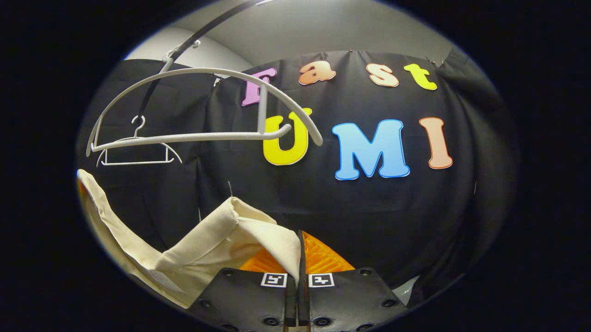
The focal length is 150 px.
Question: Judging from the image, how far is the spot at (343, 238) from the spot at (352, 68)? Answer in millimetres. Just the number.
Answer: 1042

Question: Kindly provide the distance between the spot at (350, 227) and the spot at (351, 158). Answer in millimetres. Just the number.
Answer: 348

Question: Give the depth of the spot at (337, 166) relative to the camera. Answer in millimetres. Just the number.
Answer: 637

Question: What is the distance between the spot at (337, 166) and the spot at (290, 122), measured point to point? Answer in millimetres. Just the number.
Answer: 356

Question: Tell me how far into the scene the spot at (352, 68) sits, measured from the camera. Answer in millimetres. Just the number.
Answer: 632

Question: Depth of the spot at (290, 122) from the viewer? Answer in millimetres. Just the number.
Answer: 741

